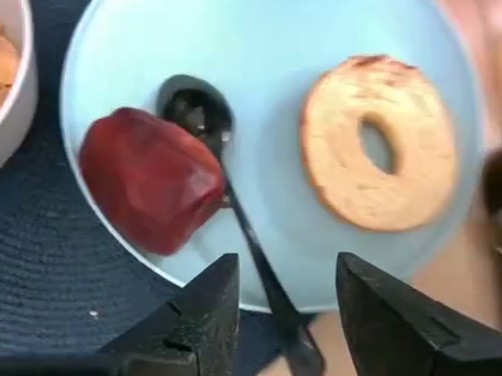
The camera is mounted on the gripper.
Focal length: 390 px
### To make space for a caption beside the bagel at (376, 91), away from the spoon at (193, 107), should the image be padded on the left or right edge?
right

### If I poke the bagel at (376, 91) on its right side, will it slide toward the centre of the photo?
yes

